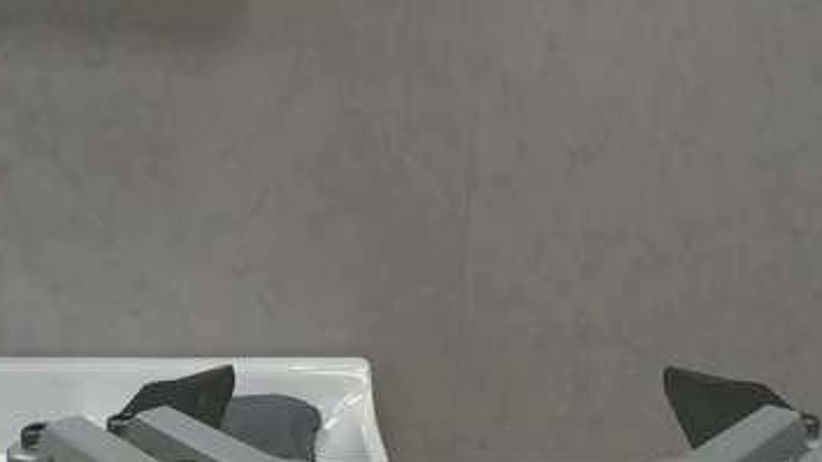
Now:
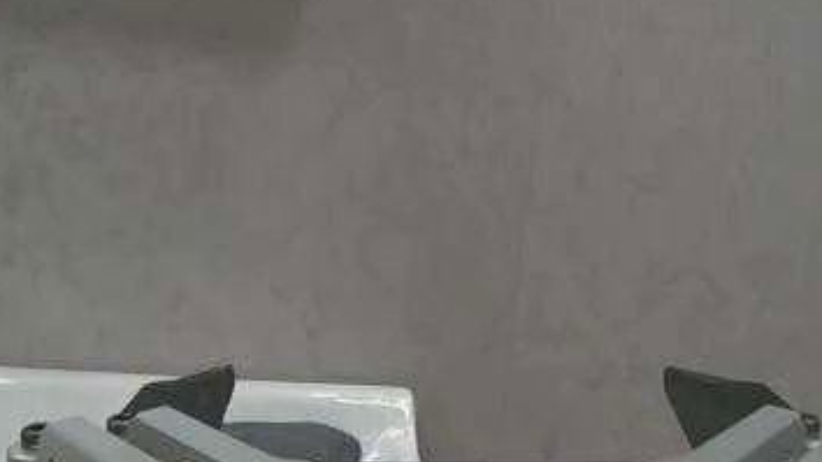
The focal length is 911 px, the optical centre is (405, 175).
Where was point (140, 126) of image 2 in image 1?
[94, 119]
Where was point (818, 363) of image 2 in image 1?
[754, 316]
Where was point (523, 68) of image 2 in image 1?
[461, 48]
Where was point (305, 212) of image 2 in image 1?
[258, 195]
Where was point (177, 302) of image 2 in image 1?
[139, 287]
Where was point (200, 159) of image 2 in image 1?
[154, 148]
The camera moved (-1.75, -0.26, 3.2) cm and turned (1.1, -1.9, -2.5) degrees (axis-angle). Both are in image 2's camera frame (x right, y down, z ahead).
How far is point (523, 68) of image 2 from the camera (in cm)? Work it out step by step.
In image 1: (461, 48)
Lens distortion: small
With the camera's turn undone = (461, 48) rotated by (-1.1, 1.9, 2.5) degrees = (496, 69)
Disparity in x = 496 − 523 = -27 px
Pixels from centre = 496 − 405 = 91 px
Depth = (focal length × move right − pixels from centre × move ahead) / disparity = (911 × (-1.75) − 91 × 3.2) / (-27) = (-1594.25 − 291.2) / (-27) = -1885.45 / (-27) = 69.8 cm
